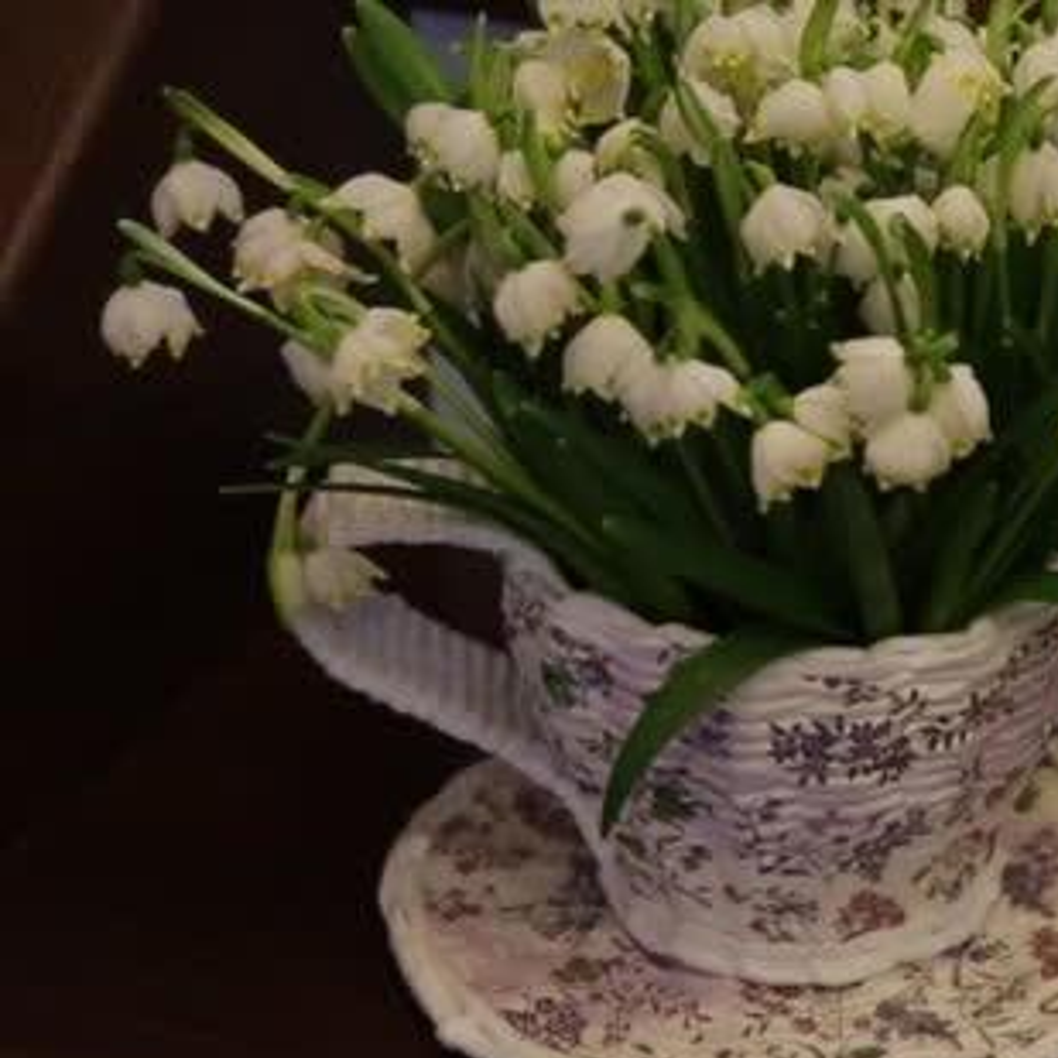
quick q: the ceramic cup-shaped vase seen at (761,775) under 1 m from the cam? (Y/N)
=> Y
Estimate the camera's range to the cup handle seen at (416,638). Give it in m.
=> 0.843 m
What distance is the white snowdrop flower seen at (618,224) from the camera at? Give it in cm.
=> 71.4 cm
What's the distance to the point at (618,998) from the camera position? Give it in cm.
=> 81.7 cm
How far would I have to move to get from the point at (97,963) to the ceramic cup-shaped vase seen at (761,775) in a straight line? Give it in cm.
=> 15.7 cm
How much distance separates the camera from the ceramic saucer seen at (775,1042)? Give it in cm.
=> 80.7 cm
